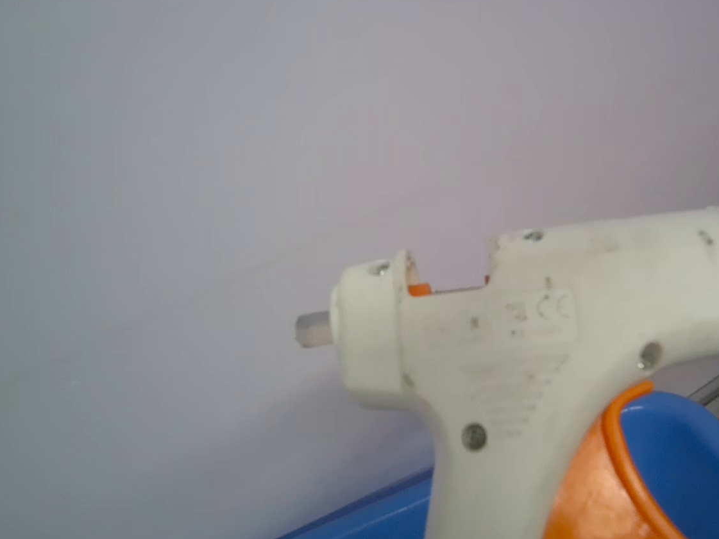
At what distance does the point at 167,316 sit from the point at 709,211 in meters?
0.226

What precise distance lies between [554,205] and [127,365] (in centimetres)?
24.2

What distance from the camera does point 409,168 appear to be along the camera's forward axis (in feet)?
0.752

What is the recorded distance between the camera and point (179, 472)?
25.9cm

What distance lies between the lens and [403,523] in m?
0.230

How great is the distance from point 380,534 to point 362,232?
0.510 ft

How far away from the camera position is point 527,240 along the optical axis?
2.96 inches

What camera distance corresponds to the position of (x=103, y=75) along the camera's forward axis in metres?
0.200

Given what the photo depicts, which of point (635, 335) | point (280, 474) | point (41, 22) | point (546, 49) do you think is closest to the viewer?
point (635, 335)

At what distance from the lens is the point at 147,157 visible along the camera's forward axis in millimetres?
211

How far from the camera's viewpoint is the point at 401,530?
232 millimetres

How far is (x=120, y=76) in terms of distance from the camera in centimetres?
20.1

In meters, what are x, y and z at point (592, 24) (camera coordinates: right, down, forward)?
(0.126, -0.124, 0.222)

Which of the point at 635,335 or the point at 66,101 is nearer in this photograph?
the point at 635,335

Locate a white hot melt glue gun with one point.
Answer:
(544,333)

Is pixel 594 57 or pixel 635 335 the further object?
pixel 594 57

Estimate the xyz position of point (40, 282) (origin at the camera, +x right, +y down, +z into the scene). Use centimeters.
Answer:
(-12.9, 0.7, 21.9)

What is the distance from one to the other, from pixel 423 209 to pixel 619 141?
0.132 meters
